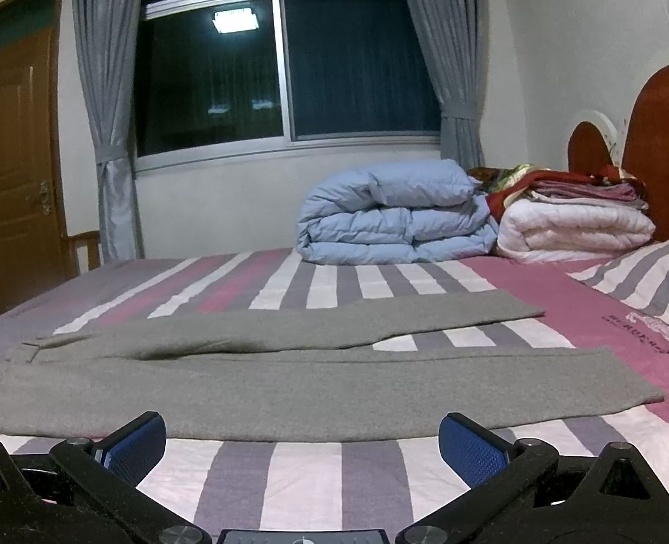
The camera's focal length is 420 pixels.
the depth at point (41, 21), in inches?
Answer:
68.6in.
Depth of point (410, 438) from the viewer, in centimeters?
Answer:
33.5cm.
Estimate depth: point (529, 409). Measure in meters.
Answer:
0.361m.
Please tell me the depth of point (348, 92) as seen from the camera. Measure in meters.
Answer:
2.037m.
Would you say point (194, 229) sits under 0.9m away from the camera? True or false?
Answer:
False.
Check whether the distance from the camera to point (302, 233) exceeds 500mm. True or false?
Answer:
True.
